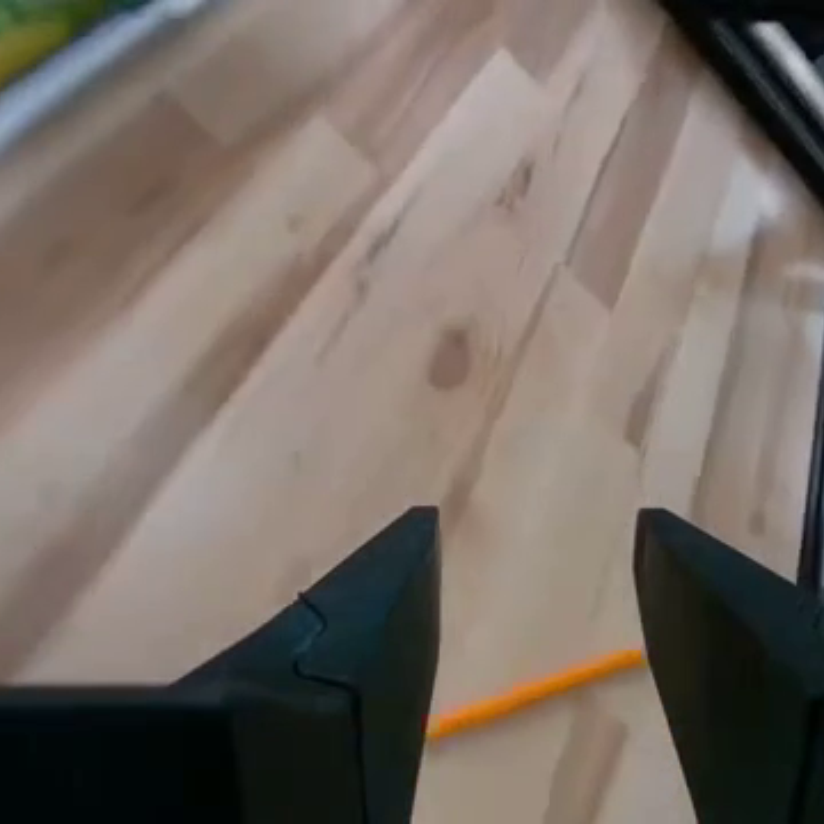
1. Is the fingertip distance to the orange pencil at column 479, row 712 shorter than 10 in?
Yes.
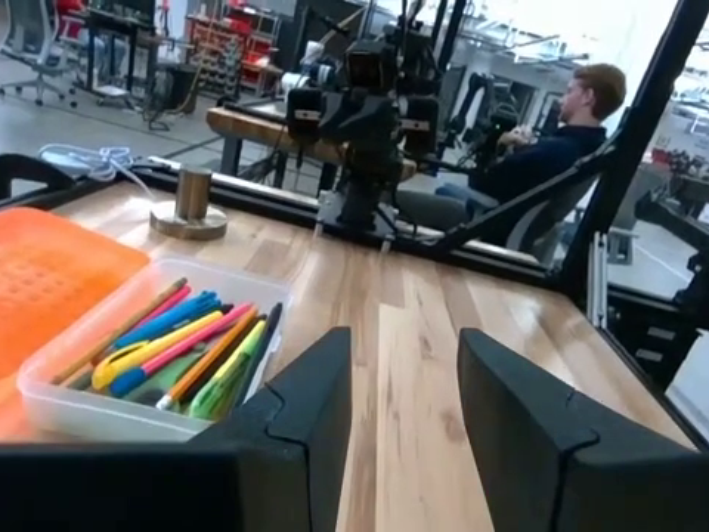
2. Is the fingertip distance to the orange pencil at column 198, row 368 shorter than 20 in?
Yes.
